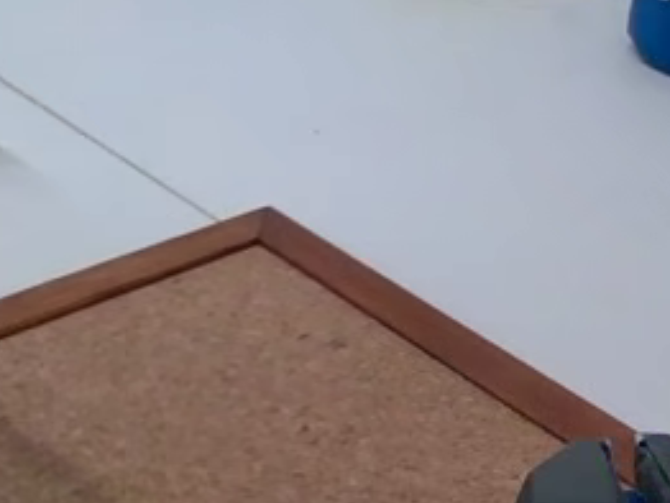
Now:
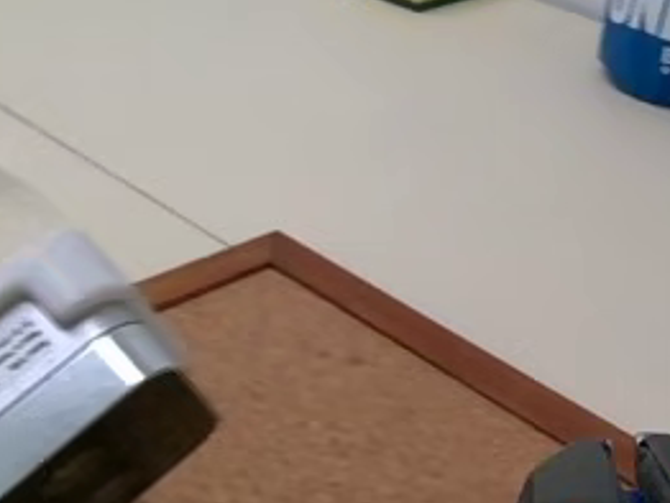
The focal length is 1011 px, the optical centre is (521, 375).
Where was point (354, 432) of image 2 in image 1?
[327, 420]
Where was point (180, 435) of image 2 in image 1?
moved
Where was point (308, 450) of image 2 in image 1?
[275, 438]
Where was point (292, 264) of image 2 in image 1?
[281, 241]
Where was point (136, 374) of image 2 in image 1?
moved
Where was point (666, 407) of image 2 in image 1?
out of view
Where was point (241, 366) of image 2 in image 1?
[215, 347]
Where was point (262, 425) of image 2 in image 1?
[229, 410]
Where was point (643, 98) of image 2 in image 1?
out of view
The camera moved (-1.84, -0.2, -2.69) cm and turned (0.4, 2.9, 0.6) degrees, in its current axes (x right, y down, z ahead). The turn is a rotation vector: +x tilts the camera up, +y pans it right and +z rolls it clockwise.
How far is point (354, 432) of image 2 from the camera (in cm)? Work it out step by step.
Match in image 1: (327, 420)
Lens distortion: small
Without the rotation = (327, 420) rotated by (-0.4, -2.9, -0.6) degrees = (274, 430)
Disparity in x = 274 - 354 = -80 px
Pixels from centre = 274 - 521 = -247 px
Depth = (focal length * move right - pixels from centre * move ahead) / disparity = (1011 * (-1.84) - (-247) * (-2.69)) / (-80) = (-1860.24 - 664.43) / (-80) = -2524.67 / (-80) = 31.6 cm
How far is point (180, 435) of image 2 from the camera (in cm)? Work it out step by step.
Match in image 1: it moved, so can't triangulate
Depth by eye ≈ 16.9 cm
